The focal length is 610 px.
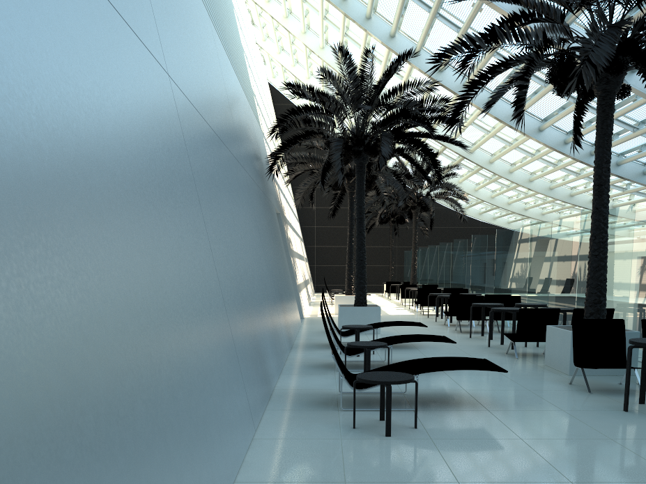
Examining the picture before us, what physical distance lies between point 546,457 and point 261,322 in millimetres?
4243

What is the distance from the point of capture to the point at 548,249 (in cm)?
1438

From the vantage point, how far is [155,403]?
2.94m

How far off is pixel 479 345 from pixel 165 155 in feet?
29.9

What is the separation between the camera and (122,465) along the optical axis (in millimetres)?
2342

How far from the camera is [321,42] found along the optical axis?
26608 millimetres

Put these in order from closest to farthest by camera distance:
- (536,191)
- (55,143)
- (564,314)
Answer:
(55,143), (564,314), (536,191)

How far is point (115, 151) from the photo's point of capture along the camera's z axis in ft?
11.3

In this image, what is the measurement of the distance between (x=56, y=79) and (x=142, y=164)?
3.71 ft

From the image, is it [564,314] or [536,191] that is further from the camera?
[536,191]

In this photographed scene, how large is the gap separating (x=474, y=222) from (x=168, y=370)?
37928mm

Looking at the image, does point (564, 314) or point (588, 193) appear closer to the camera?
point (564, 314)

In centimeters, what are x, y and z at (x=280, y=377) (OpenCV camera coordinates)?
(-61, 191, 849)

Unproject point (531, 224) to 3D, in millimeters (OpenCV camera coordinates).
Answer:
(4851, -391, 14403)

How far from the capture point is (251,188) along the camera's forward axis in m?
11.2

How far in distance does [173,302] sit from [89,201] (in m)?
1.12

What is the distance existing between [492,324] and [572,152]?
10.2 metres

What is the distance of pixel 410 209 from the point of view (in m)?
28.9

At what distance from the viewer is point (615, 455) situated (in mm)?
4782

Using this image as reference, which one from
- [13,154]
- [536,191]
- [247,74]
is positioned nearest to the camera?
[13,154]

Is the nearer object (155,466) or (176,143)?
(155,466)

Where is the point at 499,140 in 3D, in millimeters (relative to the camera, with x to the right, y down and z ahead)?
(6728, -3802, 24186)

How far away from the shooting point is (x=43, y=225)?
2279 millimetres
